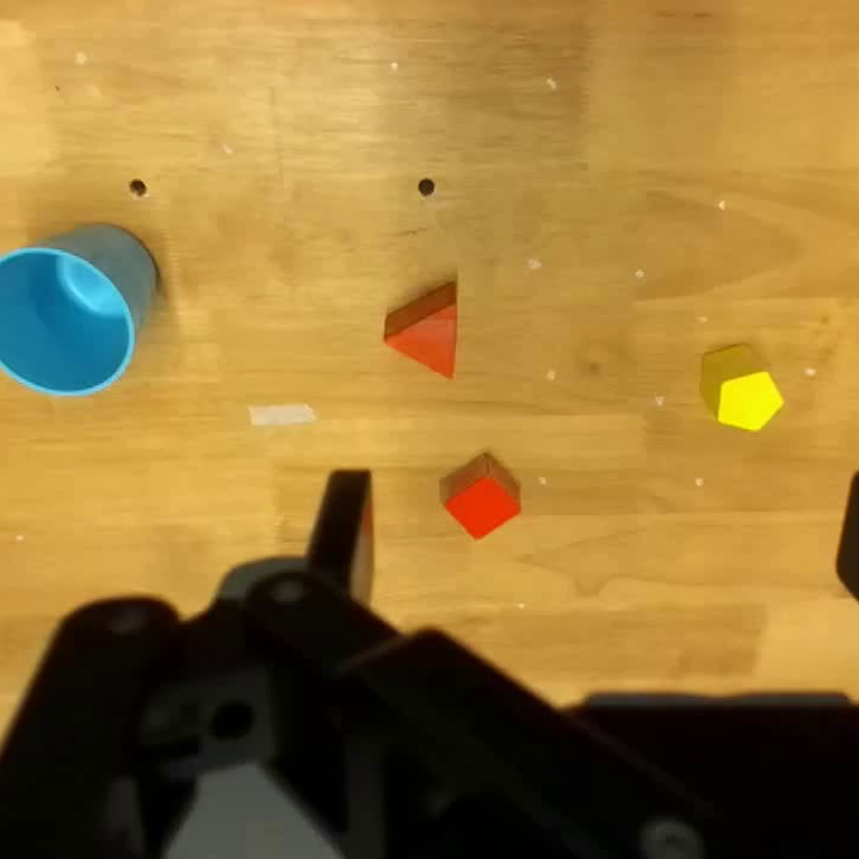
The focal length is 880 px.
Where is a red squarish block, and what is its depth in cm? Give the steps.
Location: (480, 490)
Endpoints: (452, 514), (511, 476)
Span in pixels = sqrt((511 - 452)^2 + (514 - 476)^2) = 70 px
Physical span: about 4.7 cm
Distance = focal length * physical span / span in pixels = 880 * 4.7 / 70 = 59.1 cm
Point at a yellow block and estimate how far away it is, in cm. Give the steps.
Location: (739, 389)
Endpoints: (717, 350), (760, 428)
Span in pixels = sqrt((760 - 717)^2 + (428 - 350)^2) = 89 px
Physical span: about 5.6 cm
Distance = focal length * physical span / span in pixels = 880 * 5.6 / 89 = 55.4 cm
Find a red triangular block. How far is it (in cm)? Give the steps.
Location: (421, 323)
Endpoints: (384, 330), (456, 330)
Span in pixels = 456 - 384 = 72 px
Physical span: about 4.3 cm
Distance = focal length * physical span / span in pixels = 880 * 4.3 / 72 = 52.6 cm
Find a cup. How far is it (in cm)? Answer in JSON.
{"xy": [66, 290], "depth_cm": 52.5}
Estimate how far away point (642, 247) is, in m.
0.53
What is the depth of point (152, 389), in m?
0.57
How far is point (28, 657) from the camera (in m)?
0.67
